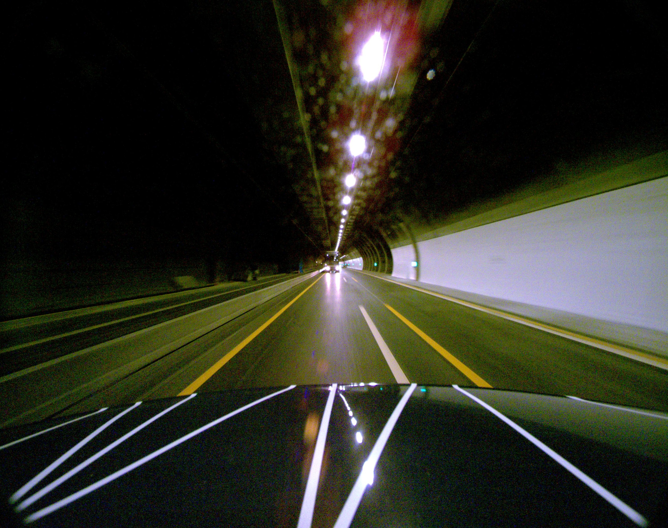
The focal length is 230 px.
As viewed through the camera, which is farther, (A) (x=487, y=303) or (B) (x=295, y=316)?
(A) (x=487, y=303)

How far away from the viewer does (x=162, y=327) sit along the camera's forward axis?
649cm

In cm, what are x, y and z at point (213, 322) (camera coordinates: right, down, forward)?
(-296, 136, 570)

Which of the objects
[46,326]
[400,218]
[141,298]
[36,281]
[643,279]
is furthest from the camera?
[400,218]

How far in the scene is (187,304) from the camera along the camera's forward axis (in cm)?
1047

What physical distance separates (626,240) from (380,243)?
94.3ft

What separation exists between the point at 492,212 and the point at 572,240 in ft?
9.71

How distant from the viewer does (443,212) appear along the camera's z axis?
12041mm

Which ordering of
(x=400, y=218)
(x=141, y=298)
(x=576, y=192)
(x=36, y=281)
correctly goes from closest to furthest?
1. (x=576, y=192)
2. (x=36, y=281)
3. (x=141, y=298)
4. (x=400, y=218)

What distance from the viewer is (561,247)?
21.7ft

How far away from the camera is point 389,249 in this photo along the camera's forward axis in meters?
29.6

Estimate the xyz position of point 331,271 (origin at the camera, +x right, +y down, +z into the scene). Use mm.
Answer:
(-697, 849, 44123)

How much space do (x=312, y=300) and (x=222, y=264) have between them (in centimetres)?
1430

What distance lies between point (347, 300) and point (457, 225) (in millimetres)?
6610

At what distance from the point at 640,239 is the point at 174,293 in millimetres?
18626

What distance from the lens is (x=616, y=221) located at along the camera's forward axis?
17.3 ft

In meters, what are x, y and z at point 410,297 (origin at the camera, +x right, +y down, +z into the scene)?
(3.52, 1.47, 11.02)

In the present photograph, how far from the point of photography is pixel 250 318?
7485mm

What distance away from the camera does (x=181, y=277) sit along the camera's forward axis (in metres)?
15.6

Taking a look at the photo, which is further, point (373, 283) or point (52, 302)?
point (373, 283)

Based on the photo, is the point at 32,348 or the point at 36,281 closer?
the point at 32,348

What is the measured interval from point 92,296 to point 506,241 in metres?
16.8

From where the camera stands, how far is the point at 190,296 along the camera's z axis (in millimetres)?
13301
